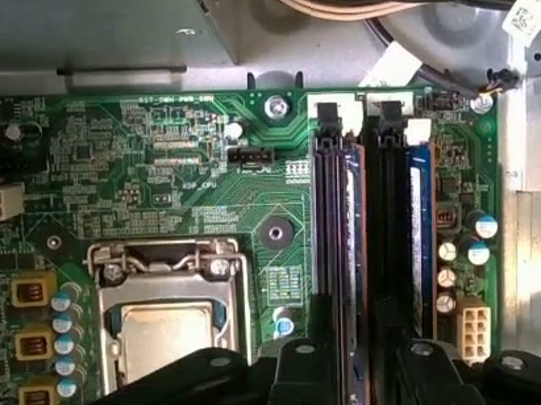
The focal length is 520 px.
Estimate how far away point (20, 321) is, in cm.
17.5
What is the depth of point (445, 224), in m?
0.180
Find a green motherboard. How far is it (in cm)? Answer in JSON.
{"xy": [40, 211], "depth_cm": 17.4}
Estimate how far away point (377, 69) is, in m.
0.185
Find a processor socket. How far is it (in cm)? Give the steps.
Position in the image: (171, 296)
Endpoints: (100, 318), (247, 299)
Apparent span = sqrt((247 - 100)^2 + (318 - 299)^2) = 148 px
Physical span ≈ 5.0 cm
Distance from the camera = focal length * physical span / apparent span = 520 * 5.0 / 148 = 17.6 cm
